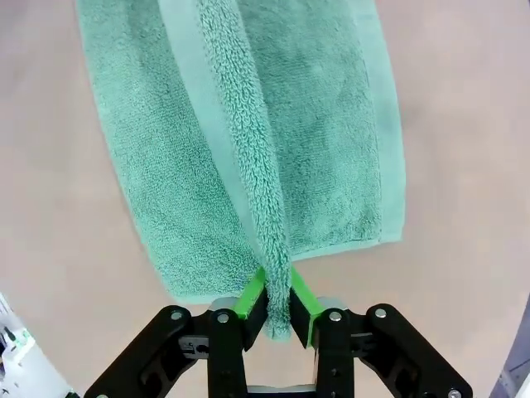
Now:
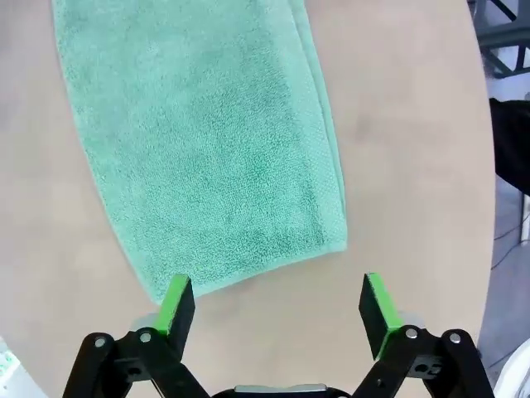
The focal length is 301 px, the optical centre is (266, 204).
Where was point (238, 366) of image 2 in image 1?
[270, 359]
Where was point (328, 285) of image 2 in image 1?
[376, 277]
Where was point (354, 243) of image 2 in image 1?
[409, 233]
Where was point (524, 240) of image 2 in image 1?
out of view
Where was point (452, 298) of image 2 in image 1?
[497, 297]
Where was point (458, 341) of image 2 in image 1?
on the gripper
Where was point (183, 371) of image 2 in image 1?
on the gripper
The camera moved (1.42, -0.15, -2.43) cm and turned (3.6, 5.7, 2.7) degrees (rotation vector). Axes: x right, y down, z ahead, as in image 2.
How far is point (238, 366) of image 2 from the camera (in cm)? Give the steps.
In image 1: (270, 359)
Lens distortion: too large to triangulate
Estimated depth ≈ 26.9 cm
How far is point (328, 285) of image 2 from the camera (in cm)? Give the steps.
In image 1: (376, 277)
Lens distortion: too large to triangulate
Estimated depth ≈ 25.0 cm
